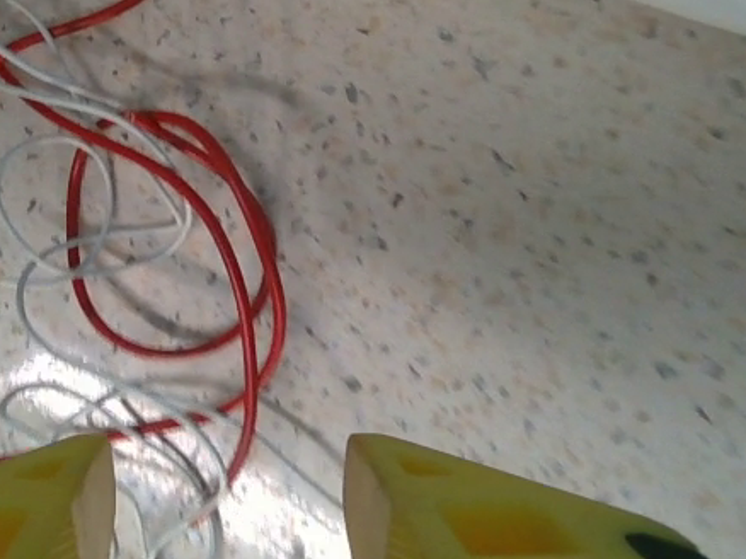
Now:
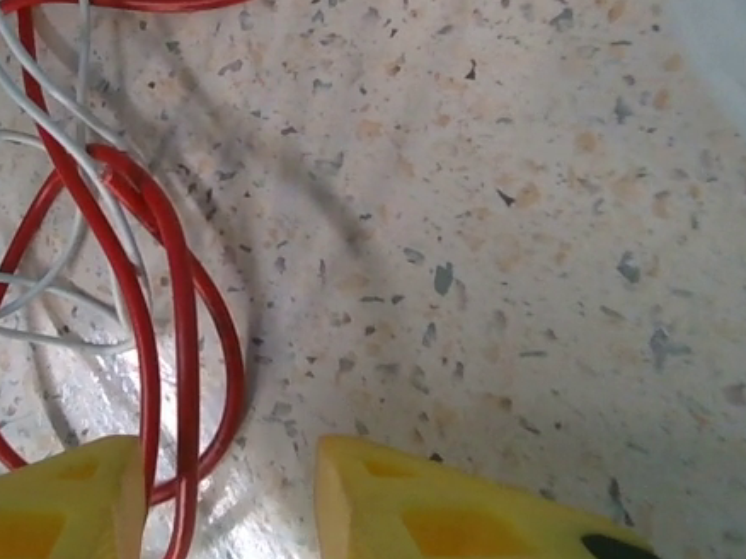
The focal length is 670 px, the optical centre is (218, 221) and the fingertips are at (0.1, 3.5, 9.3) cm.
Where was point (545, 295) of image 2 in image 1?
[412, 73]
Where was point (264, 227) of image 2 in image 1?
[232, 121]
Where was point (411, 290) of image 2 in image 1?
[337, 110]
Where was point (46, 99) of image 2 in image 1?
[52, 108]
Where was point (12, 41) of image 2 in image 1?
[5, 87]
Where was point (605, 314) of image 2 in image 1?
[449, 68]
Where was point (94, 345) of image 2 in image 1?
[156, 255]
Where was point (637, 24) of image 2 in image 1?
out of view
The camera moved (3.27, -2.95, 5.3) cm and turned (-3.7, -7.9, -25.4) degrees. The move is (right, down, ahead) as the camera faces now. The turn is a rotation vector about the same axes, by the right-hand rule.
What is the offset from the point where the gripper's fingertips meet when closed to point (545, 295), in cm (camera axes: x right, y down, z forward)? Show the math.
Match in image 1: (412, 73)
Lens distortion: small
With the camera's turn undone = (412, 73) rotated by (3.7, 7.9, 25.4) degrees = (576, 145)
Shift in y = 145 - 295 = -150 px
Pixels from centre = 145 - 221 = -76 px
Depth = (focal length · move down - pixels from centre · move ahead) / shift = (670 · (-2.95) - (-76) · 5.3) / (-150) = (-1976.5 - (-402.8)) / (-150) = -1573.7 / (-150) = 10.5 cm
Right of the camera = (x - centre x) · depth / focal length = (545 - 218) · 10.5 / 670 = 5.1 cm
Down from the camera = (y - centre y) · depth / focal length = (295 - 221) · 10.5 / 670 = 1.2 cm
From the fingertips = (right, down, depth) - fingertips = (5.1, 1.2, 10.5) - (0.1, 3.5, 9.3) = (5.0, -2.3, 1.2) cm
Between the fingers? no
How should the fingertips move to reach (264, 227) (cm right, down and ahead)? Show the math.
Match in image 1: (232, 121)
Lens distortion: small
With the camera's turn undone = (232, 121) rotated by (3.7, 7.9, 25.4) degrees = (376, 112)
Shift in y = 112 - 227 = -115 px
Pixels from centre = 112 - 221 = -109 px
Depth = (focal length · move down - pixels from centre · move ahead) / shift = (670 · (-2.95) - (-109) · 5.3) / (-115) = (-1976.5 - (-577.7)) / (-115) = -1398.8 / (-115) = 12.2 cm
Right of the camera = (x - centre x) · depth / focal length = (264 - 218) · 12.2 / 670 = 0.8 cm
Down from the camera = (y - centre y) · depth / focal length = (227 - 221) · 12.2 / 670 = 0.1 cm
From the fingertips = (right, down, depth) - fingertips = (0.8, 0.1, 12.2) - (0.1, 3.5, 9.3) = (0.7, -3.4, 2.9) cm
Between the fingers? no
